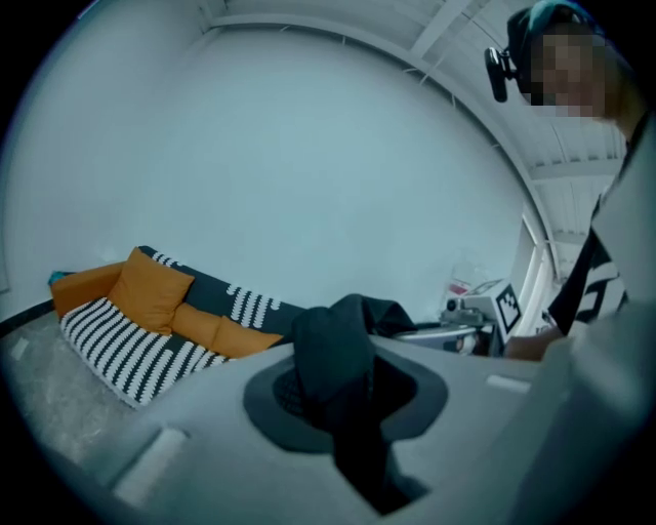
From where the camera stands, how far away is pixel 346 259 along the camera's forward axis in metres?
0.94

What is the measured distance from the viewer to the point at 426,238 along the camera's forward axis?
1.01 m

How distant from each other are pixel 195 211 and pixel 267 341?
88.0 cm

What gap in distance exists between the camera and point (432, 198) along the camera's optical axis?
0.97m

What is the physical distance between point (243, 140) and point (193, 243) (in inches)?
27.49

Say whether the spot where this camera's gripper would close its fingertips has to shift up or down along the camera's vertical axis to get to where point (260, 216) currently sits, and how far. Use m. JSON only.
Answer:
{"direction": "up", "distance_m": 0.313}

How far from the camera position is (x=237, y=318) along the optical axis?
785 millimetres

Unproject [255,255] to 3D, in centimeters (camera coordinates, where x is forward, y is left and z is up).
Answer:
(85.5, 45.3, 3.5)

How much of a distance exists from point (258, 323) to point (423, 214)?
129.6 cm

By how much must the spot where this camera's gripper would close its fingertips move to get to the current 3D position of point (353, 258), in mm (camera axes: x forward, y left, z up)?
(839, -118, 71)

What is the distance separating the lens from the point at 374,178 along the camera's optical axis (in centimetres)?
89.6

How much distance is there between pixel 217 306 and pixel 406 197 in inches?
53.69

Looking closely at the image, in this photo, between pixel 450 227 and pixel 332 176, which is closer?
pixel 332 176

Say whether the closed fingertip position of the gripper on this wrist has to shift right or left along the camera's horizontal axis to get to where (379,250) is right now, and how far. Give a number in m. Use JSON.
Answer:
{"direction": "right", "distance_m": 0.293}

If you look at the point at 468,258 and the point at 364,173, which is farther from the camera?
the point at 468,258

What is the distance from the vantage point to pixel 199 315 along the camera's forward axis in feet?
2.23

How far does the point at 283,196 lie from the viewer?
834 millimetres

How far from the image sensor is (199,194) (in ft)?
2.34

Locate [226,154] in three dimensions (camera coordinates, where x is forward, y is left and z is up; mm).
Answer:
(714, 645, 651)

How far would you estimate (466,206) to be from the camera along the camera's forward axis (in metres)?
1.04

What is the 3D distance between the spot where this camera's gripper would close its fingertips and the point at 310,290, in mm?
851

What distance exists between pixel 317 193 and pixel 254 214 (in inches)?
15.17

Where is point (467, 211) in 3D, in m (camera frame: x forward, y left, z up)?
(1.053, -1.167, 0.433)

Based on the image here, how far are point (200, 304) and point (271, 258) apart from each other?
1.665 feet
